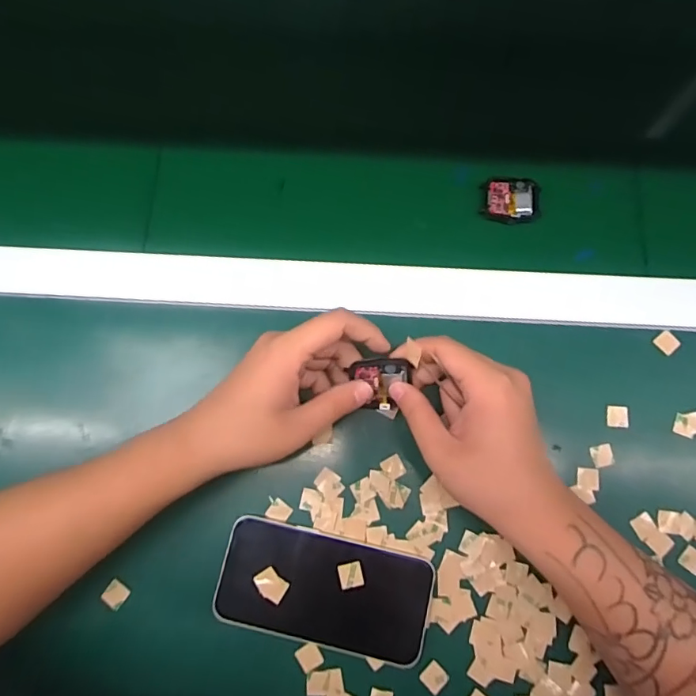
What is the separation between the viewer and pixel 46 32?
701 millimetres

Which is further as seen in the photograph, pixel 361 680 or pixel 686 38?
pixel 686 38

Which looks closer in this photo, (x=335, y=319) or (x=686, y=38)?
(x=335, y=319)

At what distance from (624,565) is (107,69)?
3.049 feet

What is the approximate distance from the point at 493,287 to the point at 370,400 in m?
0.242

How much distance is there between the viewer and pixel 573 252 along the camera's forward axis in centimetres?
39.0

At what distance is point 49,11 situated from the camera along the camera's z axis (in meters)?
0.691

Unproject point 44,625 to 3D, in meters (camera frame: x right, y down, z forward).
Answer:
(-0.205, 0.187, 0.329)

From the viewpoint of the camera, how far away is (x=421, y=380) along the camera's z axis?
344 millimetres

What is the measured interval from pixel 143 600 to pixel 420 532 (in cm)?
20.7

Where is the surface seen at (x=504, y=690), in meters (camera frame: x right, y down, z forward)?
(0.108, 0.236, 0.335)

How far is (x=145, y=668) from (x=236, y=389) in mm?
216

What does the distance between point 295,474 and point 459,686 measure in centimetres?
18.3

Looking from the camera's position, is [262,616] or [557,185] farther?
[557,185]

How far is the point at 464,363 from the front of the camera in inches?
11.75

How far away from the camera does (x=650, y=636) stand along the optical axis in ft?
0.907

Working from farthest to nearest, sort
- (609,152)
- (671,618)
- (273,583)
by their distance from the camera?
(609,152) → (273,583) → (671,618)

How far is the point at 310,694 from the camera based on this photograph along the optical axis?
33.7 cm

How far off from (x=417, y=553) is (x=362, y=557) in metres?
0.041

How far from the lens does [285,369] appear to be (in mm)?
301

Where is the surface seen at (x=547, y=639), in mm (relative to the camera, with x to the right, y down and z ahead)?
(139, 203, 340)

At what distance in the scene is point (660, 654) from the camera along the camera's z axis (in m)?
0.275

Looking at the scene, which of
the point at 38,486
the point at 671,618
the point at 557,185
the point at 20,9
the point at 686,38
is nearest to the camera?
the point at 671,618
